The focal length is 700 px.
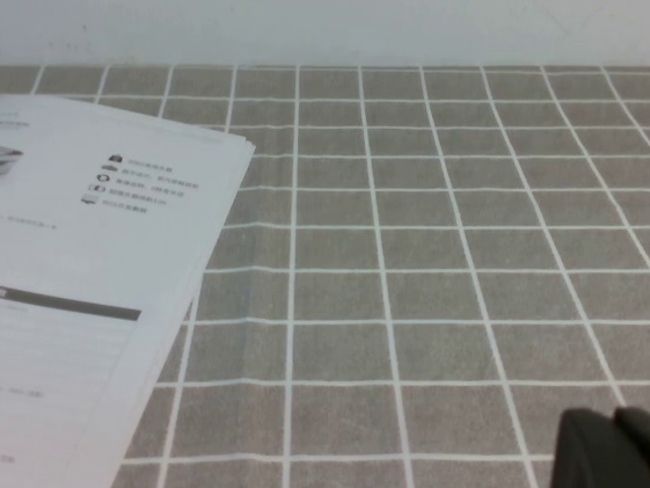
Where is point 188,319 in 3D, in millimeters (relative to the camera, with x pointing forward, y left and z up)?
(338, 66, -36)

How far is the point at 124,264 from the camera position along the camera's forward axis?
0.36m

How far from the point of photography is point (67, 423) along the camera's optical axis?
286mm

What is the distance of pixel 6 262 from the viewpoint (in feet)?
1.16

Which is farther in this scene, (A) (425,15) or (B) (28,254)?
(A) (425,15)

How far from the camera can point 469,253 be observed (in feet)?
1.27

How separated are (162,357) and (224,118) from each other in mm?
220

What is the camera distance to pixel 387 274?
1.219 feet

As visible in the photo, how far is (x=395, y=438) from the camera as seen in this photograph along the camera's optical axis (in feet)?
0.95

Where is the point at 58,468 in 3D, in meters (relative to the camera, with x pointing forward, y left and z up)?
(0.270, 0.102, -0.087)

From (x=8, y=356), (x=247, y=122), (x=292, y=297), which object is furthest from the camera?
(x=247, y=122)

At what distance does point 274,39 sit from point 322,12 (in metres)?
0.04

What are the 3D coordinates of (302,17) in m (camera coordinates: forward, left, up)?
(0.540, 0.017, 0.170)

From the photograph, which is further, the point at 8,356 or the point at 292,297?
the point at 292,297

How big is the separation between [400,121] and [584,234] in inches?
6.15

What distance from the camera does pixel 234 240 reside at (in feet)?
1.27

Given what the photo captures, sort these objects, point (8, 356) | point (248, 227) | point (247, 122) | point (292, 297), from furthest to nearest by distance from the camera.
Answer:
1. point (247, 122)
2. point (248, 227)
3. point (292, 297)
4. point (8, 356)

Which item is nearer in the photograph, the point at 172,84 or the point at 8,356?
the point at 8,356

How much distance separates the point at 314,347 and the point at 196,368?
2.17 inches

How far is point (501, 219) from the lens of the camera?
413 millimetres

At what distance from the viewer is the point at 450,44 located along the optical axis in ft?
1.83

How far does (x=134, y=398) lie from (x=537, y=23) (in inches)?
16.62

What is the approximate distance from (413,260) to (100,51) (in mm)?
317
